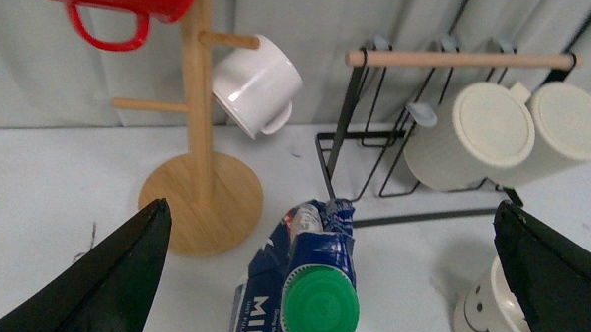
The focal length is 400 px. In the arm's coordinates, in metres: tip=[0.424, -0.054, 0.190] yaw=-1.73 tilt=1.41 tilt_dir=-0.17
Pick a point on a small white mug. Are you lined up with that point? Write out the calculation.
Small white mug: pixel (482, 135)
Where the gripper would land, going straight down: (286, 324)
Error right in the image ≈ 0.163 m
Error up in the image ≈ 0.173 m
Image right, in the arm's axes = (cos(yaw), sin(yaw)) = (cos(-1.73), sin(-1.73)) = (-0.159, -0.987)
Image up, in the arm's axes = (-sin(yaw), cos(yaw)) = (0.987, -0.159)
Move = error right × image right + error up × image up = 0.163 × (-0.159, -0.987) + 0.173 × (0.987, -0.159) = (0.145, -0.188) m
Goal = tip + move = (0.424, -0.054) + (0.145, -0.188) = (0.569, -0.242) m
Distance to move = √(0.145² + (-0.188)²) = 0.237 m
Lined up (within 0.02 m)? 0.237 ≥ 0.02, so no
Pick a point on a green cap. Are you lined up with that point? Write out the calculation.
Green cap: pixel (321, 307)
Where the gripper would land, going straight down: (286, 324)
Error right in the image ≈ 0.013 m
Error up in the image ≈ 0.006 m
Image right, in the arm's axes = (cos(yaw), sin(yaw)) = (cos(-1.73), sin(-1.73)) = (-0.159, -0.987)
Image up, in the arm's axes = (-sin(yaw), cos(yaw)) = (0.987, -0.159)
Move = error right × image right + error up × image up = 0.013 × (-0.159, -0.987) + 0.006 × (0.987, -0.159) = (0.004, -0.014) m
Goal = tip + move = (0.424, -0.054) + (0.004, -0.014) = (0.428, -0.068) m
Distance to move = √(0.004² + (-0.014)²) = 0.015 m
Lined up (within 0.02 m)? 0.015 < 0.02, so yes
